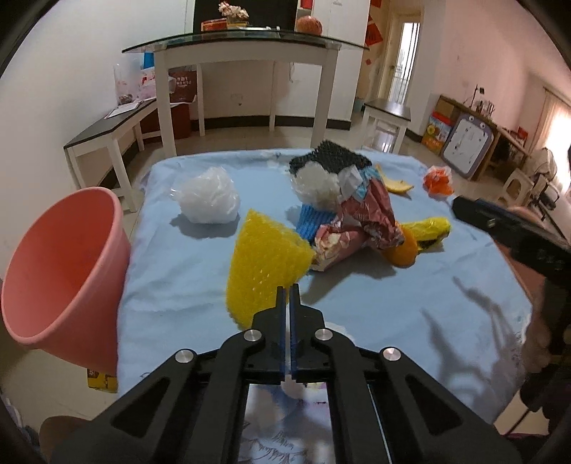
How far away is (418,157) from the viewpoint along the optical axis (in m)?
1.899

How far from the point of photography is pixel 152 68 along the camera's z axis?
109.6 cm

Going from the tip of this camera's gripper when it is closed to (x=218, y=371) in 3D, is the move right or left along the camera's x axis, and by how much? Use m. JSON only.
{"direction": "left", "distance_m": 0.022}

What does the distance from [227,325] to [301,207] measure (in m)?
0.165

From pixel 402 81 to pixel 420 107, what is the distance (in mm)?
695

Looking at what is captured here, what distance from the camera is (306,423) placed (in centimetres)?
10.6

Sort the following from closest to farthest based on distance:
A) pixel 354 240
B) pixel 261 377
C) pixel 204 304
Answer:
pixel 261 377
pixel 204 304
pixel 354 240

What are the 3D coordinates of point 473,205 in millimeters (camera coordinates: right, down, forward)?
(140, -22, 118)

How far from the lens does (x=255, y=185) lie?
290 mm

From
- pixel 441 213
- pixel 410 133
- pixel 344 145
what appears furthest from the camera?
pixel 410 133

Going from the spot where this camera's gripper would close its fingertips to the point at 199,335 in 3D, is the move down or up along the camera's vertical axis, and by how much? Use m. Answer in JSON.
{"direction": "down", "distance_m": 0.042}

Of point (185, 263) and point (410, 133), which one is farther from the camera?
point (410, 133)

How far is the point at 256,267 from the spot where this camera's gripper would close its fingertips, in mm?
24

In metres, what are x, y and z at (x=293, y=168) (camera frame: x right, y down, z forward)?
(0.010, -0.099, 0.317)

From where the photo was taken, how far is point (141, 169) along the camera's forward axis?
1.233 metres

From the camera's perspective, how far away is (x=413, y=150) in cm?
203.6

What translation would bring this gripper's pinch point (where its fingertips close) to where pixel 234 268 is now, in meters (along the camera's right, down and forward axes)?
(-0.034, -0.012, 0.013)

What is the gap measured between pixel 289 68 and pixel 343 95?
615 mm

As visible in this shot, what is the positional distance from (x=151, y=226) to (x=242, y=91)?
1868 millimetres

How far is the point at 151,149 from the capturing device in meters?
1.449

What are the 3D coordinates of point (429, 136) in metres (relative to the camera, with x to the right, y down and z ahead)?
(1.807, -1.233, 2.128)

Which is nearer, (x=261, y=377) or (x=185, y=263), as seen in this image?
(x=261, y=377)

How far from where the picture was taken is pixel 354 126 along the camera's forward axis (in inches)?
85.95

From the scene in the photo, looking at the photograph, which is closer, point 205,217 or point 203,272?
point 203,272

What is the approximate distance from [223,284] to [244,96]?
194.1 centimetres

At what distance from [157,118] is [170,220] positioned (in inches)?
69.22

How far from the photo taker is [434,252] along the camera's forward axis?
23.0 centimetres
